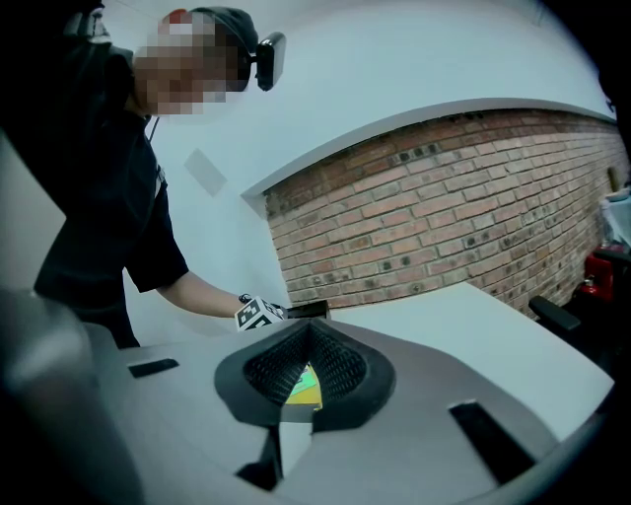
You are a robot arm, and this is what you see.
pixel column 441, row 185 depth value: 47.2cm
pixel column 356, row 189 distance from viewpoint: 61.0cm
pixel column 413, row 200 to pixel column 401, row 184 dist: 8.1cm
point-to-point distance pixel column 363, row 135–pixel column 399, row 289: 64.6cm
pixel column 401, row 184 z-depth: 53.5cm
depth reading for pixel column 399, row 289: 56.0cm
